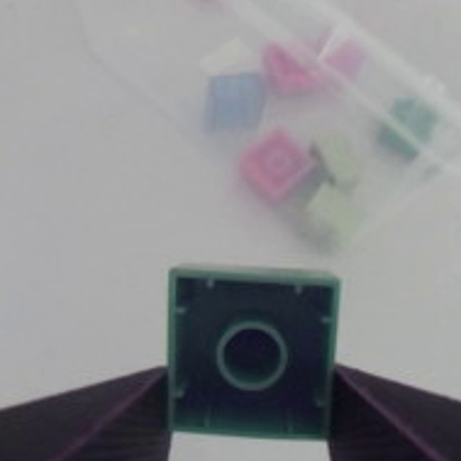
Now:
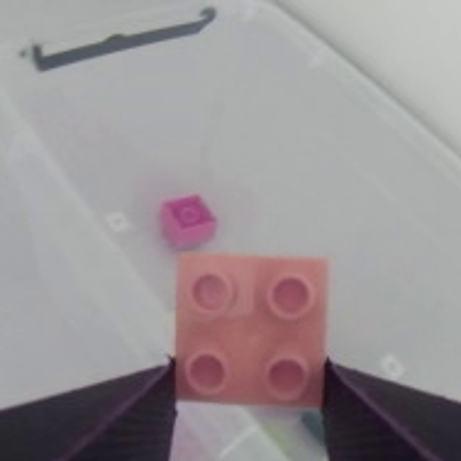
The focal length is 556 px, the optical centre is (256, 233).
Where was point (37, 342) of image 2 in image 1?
[91, 96]
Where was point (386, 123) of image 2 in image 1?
out of view
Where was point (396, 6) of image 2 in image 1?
out of view
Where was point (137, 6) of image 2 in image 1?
out of view
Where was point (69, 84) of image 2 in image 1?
out of view
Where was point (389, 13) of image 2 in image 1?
out of view
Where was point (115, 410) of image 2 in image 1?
on the gripper
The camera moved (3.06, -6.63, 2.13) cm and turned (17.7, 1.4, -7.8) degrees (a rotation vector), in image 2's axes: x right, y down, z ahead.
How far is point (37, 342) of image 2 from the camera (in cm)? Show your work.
Match in image 1: (91, 96)
Lens distortion: too large to triangulate
Estimated depth ≈ 33.6 cm
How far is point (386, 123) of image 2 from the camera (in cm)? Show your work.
Match in image 1: out of view, so can't triangulate
Estimated depth ≈ 29.3 cm
